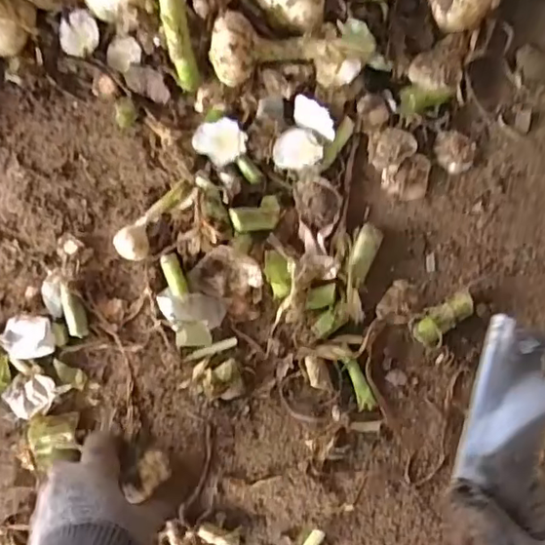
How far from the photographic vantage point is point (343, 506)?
0.445 m

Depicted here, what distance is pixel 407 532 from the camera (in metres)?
0.443

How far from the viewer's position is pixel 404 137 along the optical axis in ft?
1.521

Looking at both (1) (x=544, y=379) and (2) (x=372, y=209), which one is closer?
(1) (x=544, y=379)

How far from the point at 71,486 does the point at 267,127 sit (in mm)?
301

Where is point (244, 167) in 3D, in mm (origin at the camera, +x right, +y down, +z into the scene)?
(-22, -79, 468)

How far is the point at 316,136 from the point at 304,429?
229 mm

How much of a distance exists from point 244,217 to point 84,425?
21.2 cm

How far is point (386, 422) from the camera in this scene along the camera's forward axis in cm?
45.3

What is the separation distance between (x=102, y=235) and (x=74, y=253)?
2.7cm

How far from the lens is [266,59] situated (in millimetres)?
457

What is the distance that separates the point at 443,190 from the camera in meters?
0.475

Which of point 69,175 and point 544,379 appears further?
point 69,175

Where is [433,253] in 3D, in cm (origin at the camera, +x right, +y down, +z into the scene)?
(12.8, -1.4, 46.9)

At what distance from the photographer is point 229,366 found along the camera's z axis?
0.447m

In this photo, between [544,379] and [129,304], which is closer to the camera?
[544,379]

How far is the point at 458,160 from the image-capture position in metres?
0.472

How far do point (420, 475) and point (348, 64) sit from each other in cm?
31.9

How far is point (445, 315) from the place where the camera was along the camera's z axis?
0.446 metres

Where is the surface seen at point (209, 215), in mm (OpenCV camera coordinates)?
(-49, -42, 461)

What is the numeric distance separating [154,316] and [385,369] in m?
0.188
